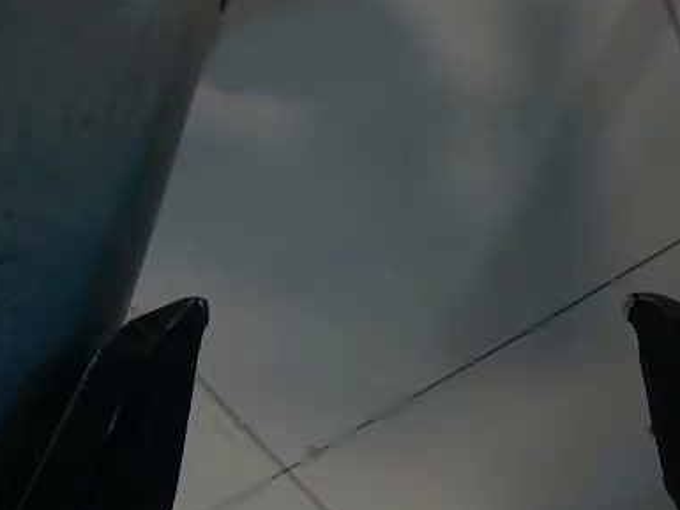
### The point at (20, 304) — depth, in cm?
Looks like 9.8 cm.

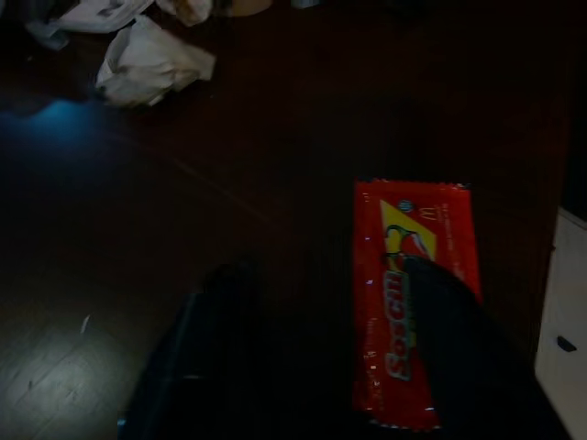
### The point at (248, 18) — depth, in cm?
Looks like 17.9 cm.

